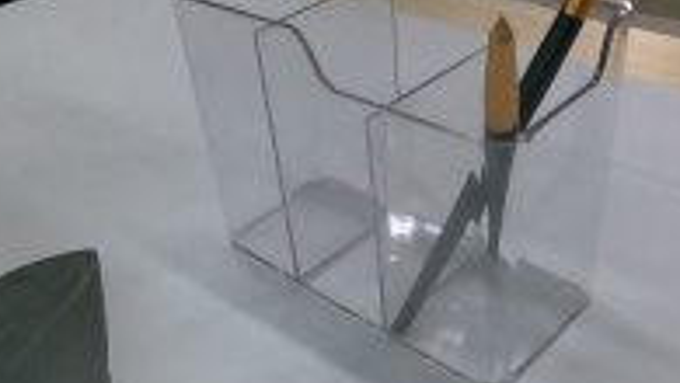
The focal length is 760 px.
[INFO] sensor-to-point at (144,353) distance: 9.8 inches
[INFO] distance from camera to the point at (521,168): 7.0 inches
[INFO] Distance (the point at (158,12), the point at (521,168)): 15.7 inches
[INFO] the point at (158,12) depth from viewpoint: 20.5 inches
